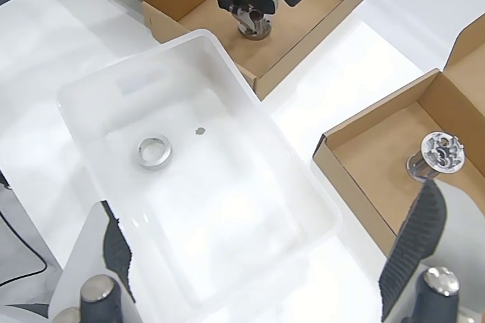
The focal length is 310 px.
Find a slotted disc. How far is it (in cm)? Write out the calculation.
Position in the image: (441, 150)
Edges: (406, 164), (463, 146)
Apparent size = √((463 − 406)² + (164 − 146)²) = 60 px
Physical size ≈ 7.6 cm
Distance from the camera = focal length × physical size ÷ apparent size = 310 × 7.6 ÷ 60 = 39.3 cm
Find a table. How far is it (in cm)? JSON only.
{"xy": [24, 51], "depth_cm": 46.0}
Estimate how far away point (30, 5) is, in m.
0.49
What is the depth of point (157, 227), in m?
0.38
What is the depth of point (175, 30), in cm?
43.2
